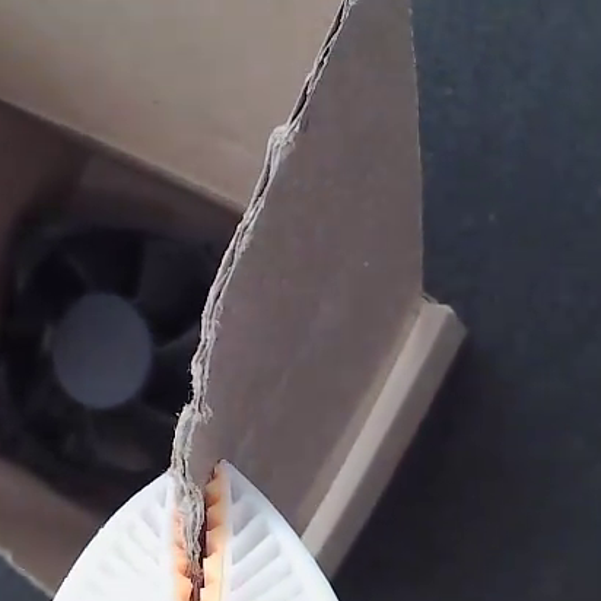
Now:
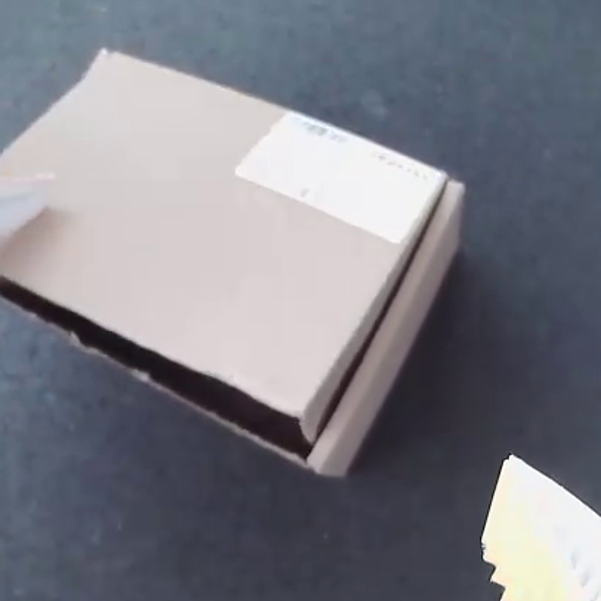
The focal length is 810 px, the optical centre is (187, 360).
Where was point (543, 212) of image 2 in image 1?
[588, 278]
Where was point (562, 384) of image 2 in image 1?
[593, 523]
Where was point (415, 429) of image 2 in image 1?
[392, 576]
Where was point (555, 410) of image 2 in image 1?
[579, 558]
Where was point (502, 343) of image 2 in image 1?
[518, 467]
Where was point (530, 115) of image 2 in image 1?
[575, 133]
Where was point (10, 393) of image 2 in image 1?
out of view
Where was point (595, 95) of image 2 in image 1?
out of view
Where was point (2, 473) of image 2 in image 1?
out of view
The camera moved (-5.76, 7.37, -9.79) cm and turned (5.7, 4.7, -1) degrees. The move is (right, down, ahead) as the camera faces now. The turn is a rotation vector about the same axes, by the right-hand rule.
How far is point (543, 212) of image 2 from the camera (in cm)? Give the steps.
Match in image 1: (588, 278)
Lens distortion: too large to triangulate
Depth ≈ 36.3 cm
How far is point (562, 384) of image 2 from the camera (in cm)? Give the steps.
Match in image 1: (593, 523)
Lens distortion: too large to triangulate
Depth ≈ 34.8 cm
